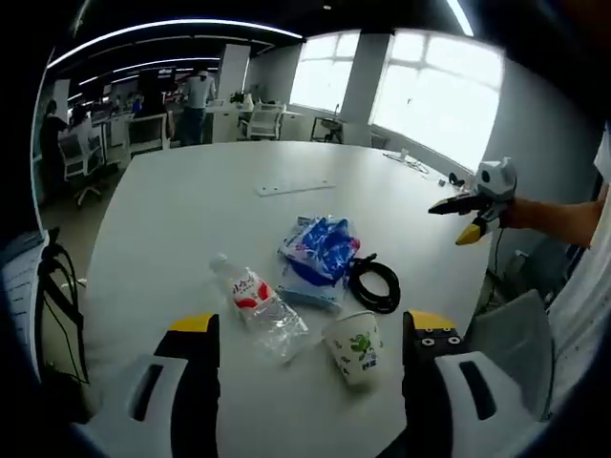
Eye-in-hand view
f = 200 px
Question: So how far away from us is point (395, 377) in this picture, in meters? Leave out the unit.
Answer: 0.20

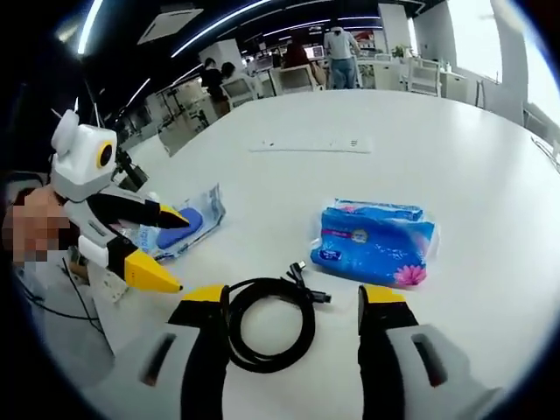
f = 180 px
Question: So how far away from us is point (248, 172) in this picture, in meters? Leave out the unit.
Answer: 0.38

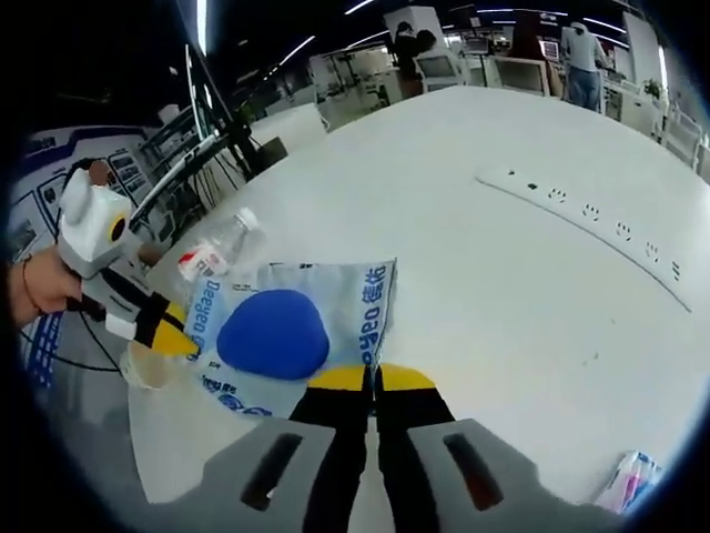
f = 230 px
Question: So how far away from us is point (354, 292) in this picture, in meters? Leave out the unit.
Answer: 0.16

